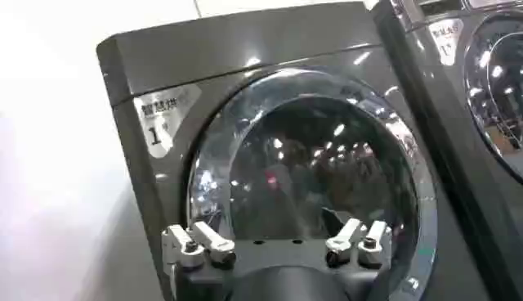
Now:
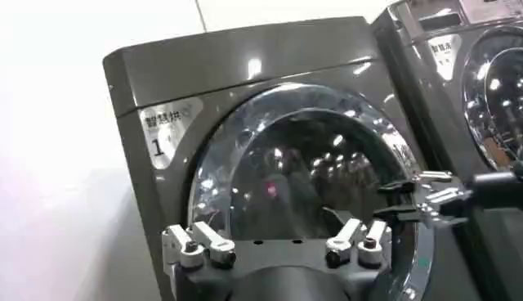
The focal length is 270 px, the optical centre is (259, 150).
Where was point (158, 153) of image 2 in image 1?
[156, 141]
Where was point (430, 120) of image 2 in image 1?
[432, 107]
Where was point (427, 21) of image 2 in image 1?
[428, 6]
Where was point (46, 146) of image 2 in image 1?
[43, 143]
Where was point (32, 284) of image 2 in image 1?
[31, 282]
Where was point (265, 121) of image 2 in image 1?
[264, 108]
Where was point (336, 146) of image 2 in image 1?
[337, 135]
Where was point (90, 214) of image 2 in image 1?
[88, 211]
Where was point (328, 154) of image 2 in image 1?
[329, 144]
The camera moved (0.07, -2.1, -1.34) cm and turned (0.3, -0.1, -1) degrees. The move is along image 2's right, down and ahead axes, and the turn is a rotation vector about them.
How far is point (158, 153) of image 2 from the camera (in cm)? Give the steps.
Same point in image 1: (156, 141)
Lens distortion: small
Corrected for the turn = (156, 141) rotated by (-0.3, 0.1, 1) degrees = (157, 141)
Shift in y = 141 - 153 = -12 px
Pixels from centre = 141 - 150 = -9 px
Depth = (focal length * move down - pixels from centre * move ahead) / shift = (270 * (-2.1) - (-9) * (-1.34)) / (-12) = (-567 - 12.06) / (-12) = -579.06 / (-12) = 48.3 cm
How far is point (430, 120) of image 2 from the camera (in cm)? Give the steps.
Same point in image 1: (432, 107)
Lens distortion: small
Corrected for the turn = (432, 107) rotated by (-0.3, 0.1, 1) degrees = (433, 111)
Shift in y = 111 - 120 = -9 px, too small to triangulate
Depth ≈ 67.8 cm
